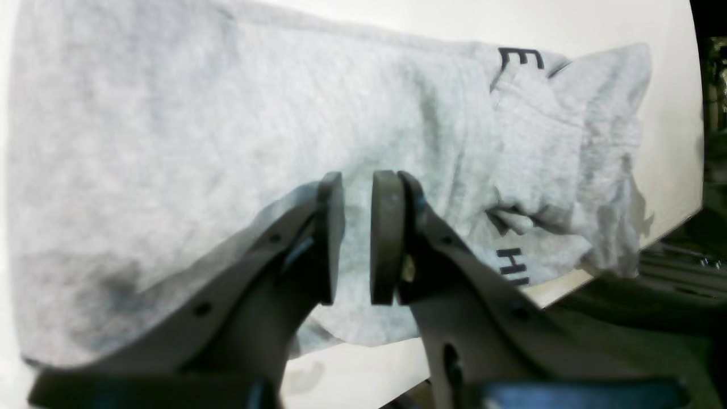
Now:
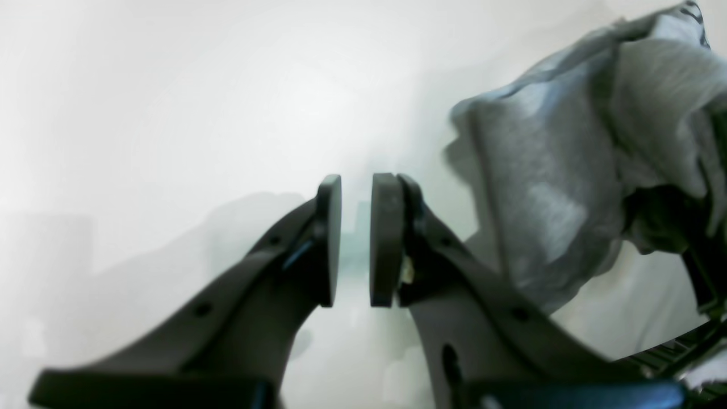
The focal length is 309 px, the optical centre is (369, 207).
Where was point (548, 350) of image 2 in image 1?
on the gripper
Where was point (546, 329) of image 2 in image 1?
on the gripper
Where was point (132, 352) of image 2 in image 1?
on the gripper
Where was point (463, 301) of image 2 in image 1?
on the gripper
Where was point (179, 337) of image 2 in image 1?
on the gripper
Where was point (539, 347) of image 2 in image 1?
on the gripper
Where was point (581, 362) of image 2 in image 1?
on the gripper
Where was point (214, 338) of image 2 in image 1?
on the gripper
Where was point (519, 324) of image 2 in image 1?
on the gripper
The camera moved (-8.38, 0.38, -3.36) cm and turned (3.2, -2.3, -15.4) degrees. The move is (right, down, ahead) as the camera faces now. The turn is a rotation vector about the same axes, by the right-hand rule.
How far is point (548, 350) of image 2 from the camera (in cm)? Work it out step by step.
In image 1: it moves with the camera, so can't triangulate
Estimated depth ≈ 5.2 cm
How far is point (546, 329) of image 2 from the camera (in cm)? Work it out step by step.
In image 1: it moves with the camera, so can't triangulate
Estimated depth ≈ 5.8 cm
